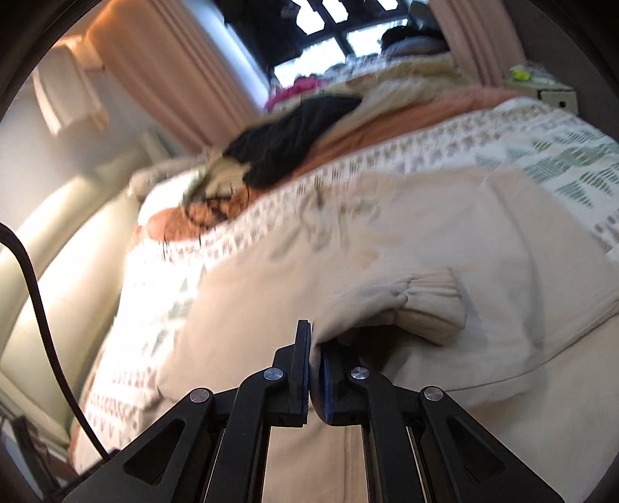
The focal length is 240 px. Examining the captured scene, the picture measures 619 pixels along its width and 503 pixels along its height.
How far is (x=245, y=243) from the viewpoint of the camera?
54.1cm

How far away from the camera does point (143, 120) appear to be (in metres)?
1.097

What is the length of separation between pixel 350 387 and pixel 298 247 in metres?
0.322

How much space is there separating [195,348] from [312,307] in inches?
8.35

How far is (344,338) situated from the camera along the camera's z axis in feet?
0.344

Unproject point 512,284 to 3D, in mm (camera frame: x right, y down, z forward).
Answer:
(194, 17, 171)

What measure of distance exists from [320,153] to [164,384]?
68.5 cm

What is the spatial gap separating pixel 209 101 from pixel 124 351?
1.361 meters

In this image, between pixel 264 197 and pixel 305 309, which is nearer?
pixel 305 309

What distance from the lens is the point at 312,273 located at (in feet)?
1.080

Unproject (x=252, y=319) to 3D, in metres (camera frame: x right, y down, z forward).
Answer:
(-0.084, 0.074, 0.322)

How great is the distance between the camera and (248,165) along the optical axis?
2.959 feet

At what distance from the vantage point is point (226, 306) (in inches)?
14.75

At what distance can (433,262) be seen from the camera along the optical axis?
241 mm

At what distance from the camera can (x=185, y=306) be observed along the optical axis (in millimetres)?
466

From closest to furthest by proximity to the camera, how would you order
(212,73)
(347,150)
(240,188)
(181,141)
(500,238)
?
(500,238), (347,150), (240,188), (212,73), (181,141)

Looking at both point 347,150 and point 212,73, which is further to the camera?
point 212,73
